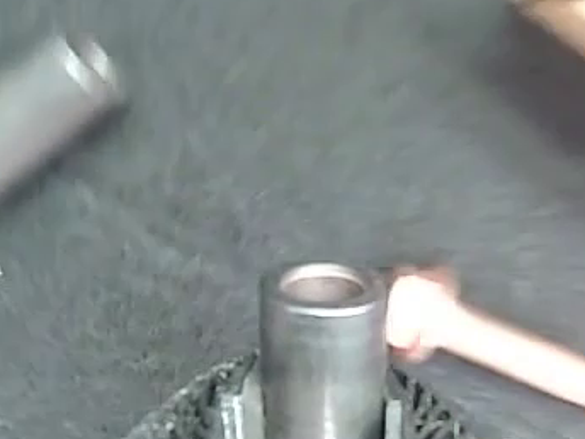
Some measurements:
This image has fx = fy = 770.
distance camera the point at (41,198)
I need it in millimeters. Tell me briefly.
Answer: Its depth is about 178 mm.
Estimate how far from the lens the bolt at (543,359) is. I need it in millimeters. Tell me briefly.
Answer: 169 mm or so.
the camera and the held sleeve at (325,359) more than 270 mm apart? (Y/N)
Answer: N
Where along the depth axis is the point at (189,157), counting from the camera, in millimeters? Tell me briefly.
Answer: Looks like 172 mm.
